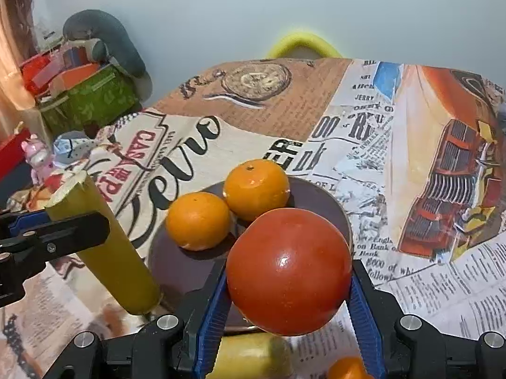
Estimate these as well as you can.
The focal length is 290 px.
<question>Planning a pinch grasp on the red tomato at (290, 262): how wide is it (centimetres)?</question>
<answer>4.4 centimetres</answer>
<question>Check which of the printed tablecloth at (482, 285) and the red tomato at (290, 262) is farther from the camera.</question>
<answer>The printed tablecloth</answer>
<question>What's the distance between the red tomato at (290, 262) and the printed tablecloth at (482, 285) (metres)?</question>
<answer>0.210 metres</answer>
